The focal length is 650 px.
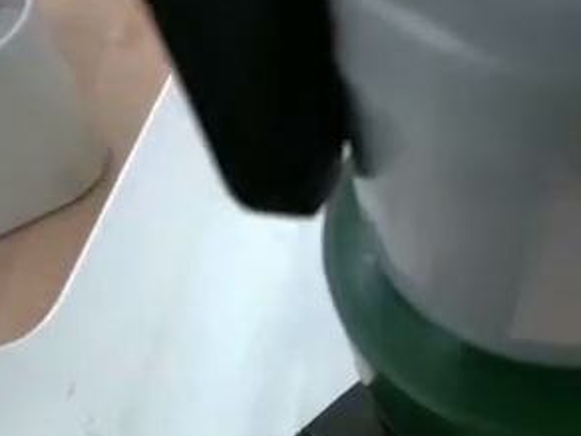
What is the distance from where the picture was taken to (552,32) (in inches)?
1.31

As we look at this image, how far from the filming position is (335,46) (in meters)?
0.042

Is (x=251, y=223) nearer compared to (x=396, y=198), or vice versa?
(x=396, y=198)

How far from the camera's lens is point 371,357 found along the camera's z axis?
0.197 ft

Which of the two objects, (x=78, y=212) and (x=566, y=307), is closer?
(x=566, y=307)

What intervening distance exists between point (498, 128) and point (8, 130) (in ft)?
0.747

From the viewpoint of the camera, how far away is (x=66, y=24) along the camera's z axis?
0.341 metres

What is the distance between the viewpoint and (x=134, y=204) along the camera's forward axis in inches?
8.54

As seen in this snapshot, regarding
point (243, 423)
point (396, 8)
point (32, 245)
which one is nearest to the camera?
point (396, 8)

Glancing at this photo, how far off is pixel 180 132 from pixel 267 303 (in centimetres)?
6.8

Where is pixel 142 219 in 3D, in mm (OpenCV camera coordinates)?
(-46, 1, 222)

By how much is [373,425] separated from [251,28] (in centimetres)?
5.3

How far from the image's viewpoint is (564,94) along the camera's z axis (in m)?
0.033

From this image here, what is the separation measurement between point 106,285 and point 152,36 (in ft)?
0.532

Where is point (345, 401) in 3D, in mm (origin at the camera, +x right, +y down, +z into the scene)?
(7, 24, 84)

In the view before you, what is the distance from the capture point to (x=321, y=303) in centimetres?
24.0

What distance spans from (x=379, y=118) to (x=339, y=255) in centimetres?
2.4

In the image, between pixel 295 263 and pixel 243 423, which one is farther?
pixel 295 263

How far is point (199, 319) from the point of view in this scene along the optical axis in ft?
0.802

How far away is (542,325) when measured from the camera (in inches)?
1.96

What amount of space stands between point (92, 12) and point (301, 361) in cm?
21.0

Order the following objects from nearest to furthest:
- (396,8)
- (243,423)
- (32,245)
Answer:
(396,8)
(243,423)
(32,245)

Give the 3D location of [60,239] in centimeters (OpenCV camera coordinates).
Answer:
(-8.7, 0.9, 27.5)
